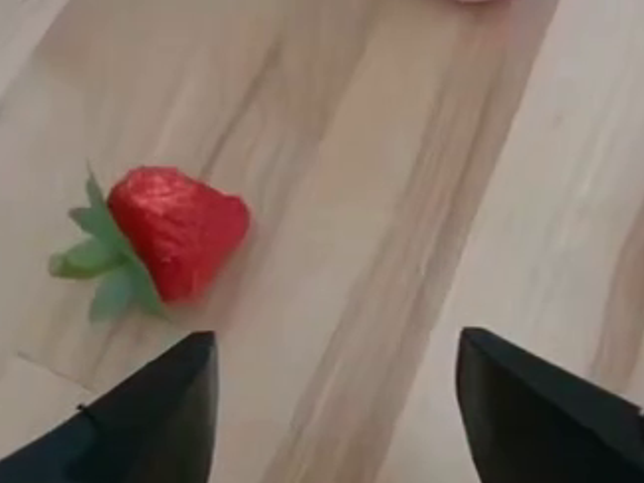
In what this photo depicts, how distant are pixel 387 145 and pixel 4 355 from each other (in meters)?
0.114

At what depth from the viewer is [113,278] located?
6.21 inches

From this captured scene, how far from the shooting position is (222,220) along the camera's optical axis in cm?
15.0

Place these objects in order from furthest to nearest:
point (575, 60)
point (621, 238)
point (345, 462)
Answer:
point (575, 60) > point (621, 238) > point (345, 462)

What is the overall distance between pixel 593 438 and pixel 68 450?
0.055m

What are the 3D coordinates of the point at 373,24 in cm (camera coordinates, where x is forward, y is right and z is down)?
(19.3, 1.5, -6.5)

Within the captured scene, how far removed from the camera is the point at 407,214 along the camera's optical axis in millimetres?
171

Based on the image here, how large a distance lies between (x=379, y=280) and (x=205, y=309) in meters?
0.045

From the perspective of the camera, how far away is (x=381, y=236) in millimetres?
168

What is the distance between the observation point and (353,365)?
0.512ft

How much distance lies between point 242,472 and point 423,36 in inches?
5.18

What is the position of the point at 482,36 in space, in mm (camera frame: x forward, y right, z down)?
(192, 47, -60)

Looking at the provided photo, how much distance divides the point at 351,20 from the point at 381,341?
0.320ft

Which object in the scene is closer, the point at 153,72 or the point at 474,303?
the point at 474,303

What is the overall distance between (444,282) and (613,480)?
0.325ft

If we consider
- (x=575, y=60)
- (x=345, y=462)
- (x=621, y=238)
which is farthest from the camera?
(x=575, y=60)

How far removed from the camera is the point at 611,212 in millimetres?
172

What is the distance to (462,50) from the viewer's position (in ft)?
0.624

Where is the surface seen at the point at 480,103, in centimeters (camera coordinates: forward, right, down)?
(18.4, 4.4, -3.9)

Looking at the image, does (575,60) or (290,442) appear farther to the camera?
(575,60)

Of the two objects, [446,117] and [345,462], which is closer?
[345,462]

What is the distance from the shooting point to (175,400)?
7.6 centimetres

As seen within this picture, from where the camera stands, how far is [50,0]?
0.638 feet
